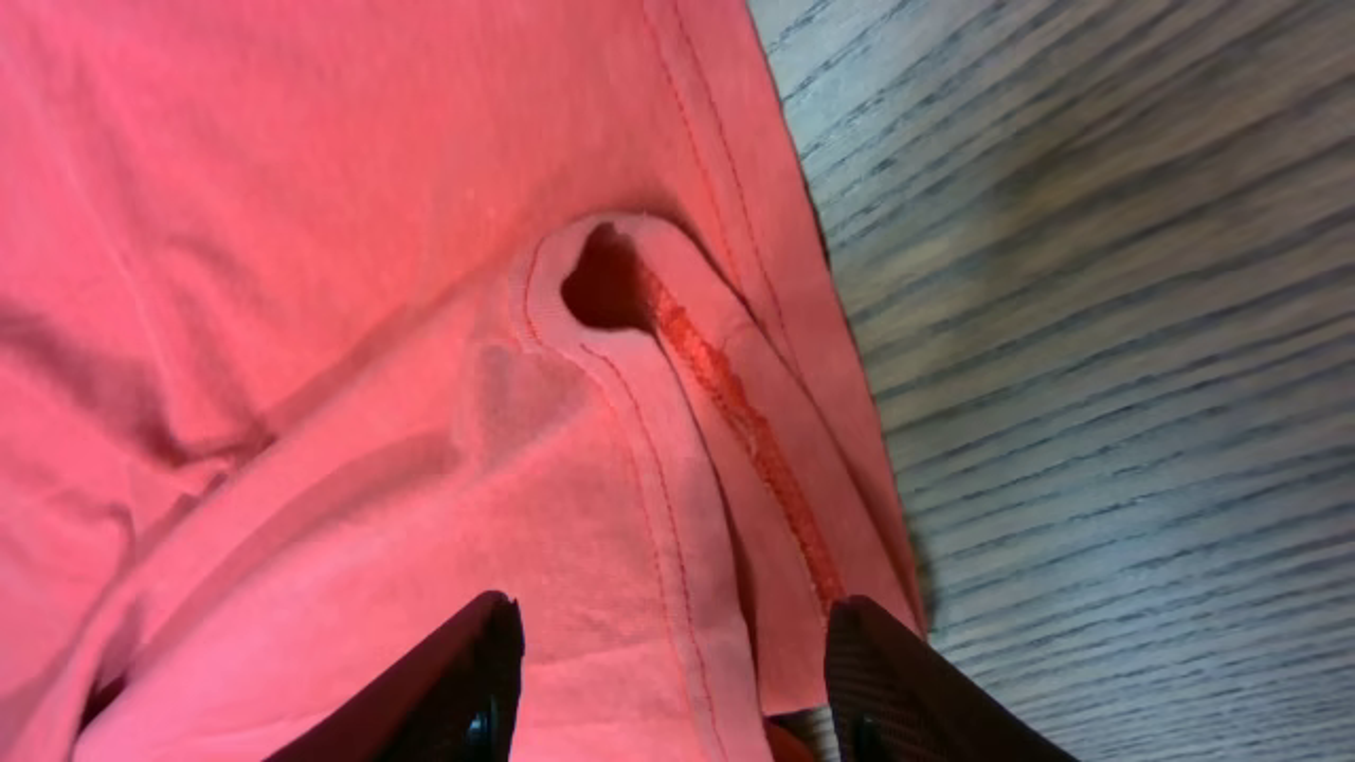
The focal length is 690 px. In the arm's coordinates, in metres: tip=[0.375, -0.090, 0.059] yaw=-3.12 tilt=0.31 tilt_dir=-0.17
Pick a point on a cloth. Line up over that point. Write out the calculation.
Cloth: at (341, 434)
Spot straight below the gripper: (758, 437)
Offset right in the image ≈ -0.120 m
Offset up in the image ≈ -0.020 m
Image right, in the arm's axes = (cos(yaw), sin(yaw)) = (cos(-3.12), sin(-3.12)) = (-1.000, -0.022)
Image up, in the arm's axes = (-sin(yaw), cos(yaw)) = (0.022, -1.000)
Move = offset right × image right + offset up × image up = -0.120 × (-1.000, -0.022) + (-0.020) × (0.022, -1.000) = (0.120, 0.023) m
New position = tip + move = (0.375, -0.090) + (0.120, 0.023) = (0.495, -0.067) m
Distance to move = √(0.120² + 0.023²) = 0.122 m
Lined up before the move (within 0.02 m)? 0.122 ≥ 0.02, so no
